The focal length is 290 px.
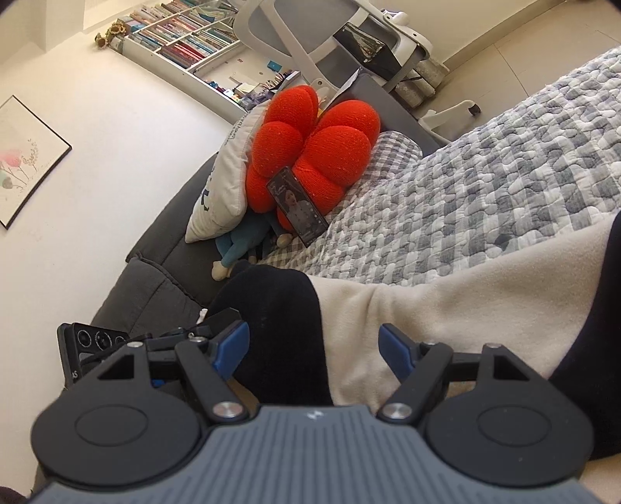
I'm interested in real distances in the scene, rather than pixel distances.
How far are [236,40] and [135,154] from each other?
115.3cm

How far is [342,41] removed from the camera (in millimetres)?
810

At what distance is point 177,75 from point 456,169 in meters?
1.646

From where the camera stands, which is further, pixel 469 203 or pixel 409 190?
pixel 409 190

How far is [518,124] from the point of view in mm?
232

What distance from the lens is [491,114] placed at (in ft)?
3.247

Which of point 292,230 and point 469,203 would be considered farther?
point 292,230

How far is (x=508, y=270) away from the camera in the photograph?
0.472 ft

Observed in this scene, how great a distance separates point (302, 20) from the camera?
2.496ft

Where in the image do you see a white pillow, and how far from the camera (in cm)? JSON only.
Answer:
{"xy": [225, 186], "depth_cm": 68.4}

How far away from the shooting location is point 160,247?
0.939 m

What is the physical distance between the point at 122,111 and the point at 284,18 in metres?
0.973

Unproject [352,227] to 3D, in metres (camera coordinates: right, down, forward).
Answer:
(0.062, -0.047, 0.453)

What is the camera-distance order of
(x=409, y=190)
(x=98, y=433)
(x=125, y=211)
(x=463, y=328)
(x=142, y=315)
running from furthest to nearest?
(x=125, y=211) → (x=142, y=315) → (x=409, y=190) → (x=463, y=328) → (x=98, y=433)

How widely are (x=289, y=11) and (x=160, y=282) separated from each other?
103.0 centimetres

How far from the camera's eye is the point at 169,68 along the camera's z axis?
1239mm

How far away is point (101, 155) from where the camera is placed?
3.353 feet

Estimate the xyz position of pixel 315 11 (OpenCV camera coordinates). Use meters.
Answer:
(0.009, -0.877, 0.749)
